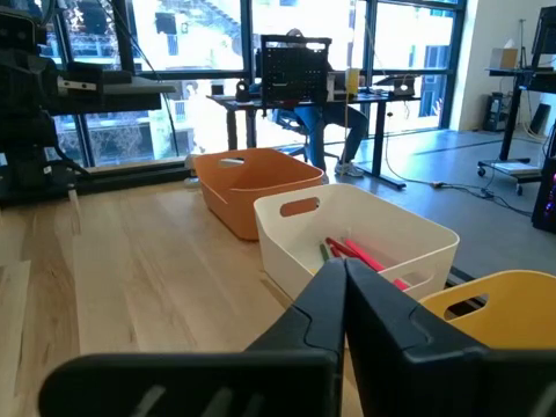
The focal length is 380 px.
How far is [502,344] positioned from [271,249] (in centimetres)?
23.0

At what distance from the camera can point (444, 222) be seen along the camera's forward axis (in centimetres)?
251.4

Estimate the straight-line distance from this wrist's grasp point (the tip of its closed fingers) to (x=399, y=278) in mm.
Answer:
255

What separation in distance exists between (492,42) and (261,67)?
3.909 meters

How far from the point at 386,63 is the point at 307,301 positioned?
191.07 inches

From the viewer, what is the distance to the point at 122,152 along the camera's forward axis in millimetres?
3390

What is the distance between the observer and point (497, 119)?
16.063ft

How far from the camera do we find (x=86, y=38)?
3007mm

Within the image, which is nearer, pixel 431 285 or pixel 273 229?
pixel 431 285

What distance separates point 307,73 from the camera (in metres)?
2.495

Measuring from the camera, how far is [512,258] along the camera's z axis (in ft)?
6.748

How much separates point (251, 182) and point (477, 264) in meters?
1.814

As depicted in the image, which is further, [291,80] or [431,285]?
[291,80]

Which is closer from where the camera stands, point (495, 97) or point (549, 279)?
point (549, 279)

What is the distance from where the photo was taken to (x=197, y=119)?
11.715 feet

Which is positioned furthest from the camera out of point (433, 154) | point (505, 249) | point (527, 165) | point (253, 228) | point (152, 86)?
point (433, 154)

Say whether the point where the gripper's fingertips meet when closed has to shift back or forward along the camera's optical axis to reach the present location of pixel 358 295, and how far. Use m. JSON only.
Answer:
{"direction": "back", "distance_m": 0.025}

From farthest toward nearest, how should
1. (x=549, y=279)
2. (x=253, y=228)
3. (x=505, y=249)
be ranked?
(x=505, y=249), (x=253, y=228), (x=549, y=279)

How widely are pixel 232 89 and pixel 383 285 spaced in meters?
3.233

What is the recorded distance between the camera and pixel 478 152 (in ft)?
13.582

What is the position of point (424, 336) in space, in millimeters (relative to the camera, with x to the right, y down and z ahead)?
(25, 22, 61)

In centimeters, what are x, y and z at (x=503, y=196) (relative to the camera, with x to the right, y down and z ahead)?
(185.6, -10.1, 293.0)

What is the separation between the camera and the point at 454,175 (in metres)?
3.400

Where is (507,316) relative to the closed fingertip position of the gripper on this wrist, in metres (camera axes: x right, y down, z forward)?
(0.164, 0.069, 0.177)

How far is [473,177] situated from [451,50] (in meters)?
2.311

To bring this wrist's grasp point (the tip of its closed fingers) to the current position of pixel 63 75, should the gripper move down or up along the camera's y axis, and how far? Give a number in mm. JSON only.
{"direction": "up", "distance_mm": 194}

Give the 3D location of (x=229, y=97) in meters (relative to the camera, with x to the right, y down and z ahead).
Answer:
(-0.318, -0.748, 2.578)
